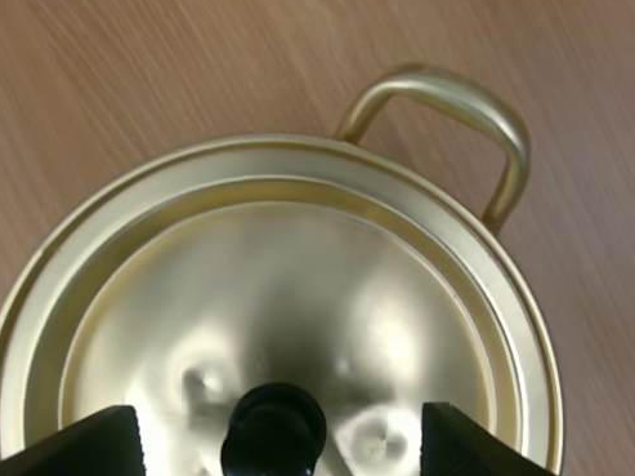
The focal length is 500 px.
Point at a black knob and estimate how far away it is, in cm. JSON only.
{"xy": [272, 440], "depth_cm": 12.4}
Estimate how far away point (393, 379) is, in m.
0.152
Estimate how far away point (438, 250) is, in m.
0.149
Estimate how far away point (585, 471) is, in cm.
21.8
